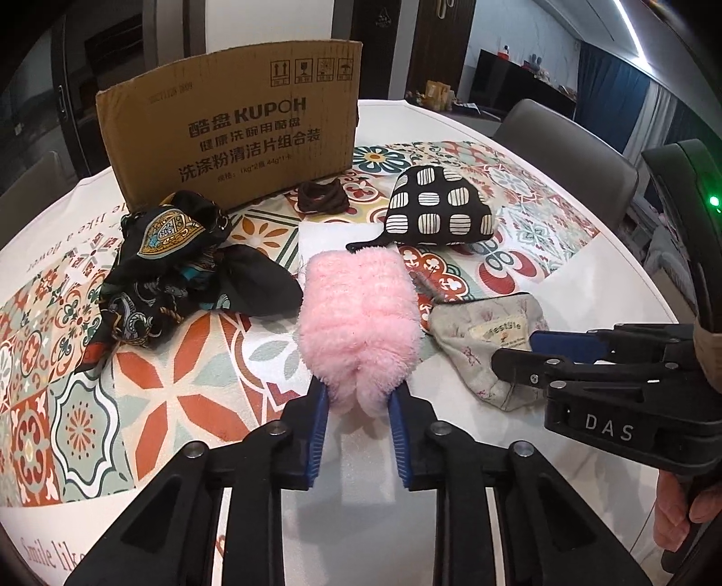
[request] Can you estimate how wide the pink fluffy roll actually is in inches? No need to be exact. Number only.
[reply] 2
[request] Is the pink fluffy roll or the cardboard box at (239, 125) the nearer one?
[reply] pink fluffy roll
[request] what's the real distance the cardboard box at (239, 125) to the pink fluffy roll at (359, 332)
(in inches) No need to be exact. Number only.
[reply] 8
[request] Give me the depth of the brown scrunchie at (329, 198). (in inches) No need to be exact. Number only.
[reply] 9
